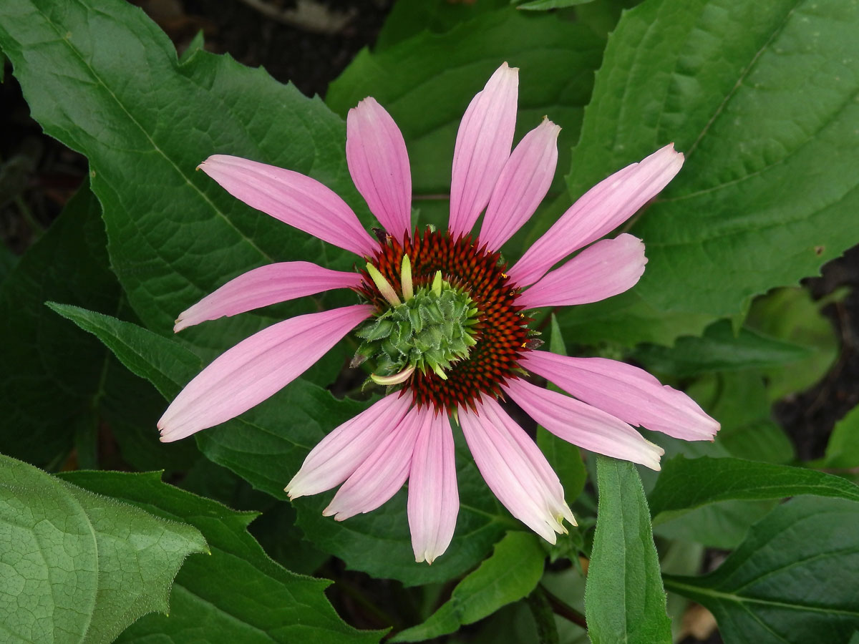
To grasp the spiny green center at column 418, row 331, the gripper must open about 2.2 cm.
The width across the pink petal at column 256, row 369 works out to 1.0 cm.
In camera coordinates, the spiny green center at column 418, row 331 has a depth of 20.2 cm.
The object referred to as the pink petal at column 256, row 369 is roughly 3.9 cm long.
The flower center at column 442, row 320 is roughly 3.1 cm across.
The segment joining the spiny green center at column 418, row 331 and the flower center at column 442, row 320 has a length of 0.5 cm.
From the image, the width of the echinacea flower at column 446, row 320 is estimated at 9.3 cm.
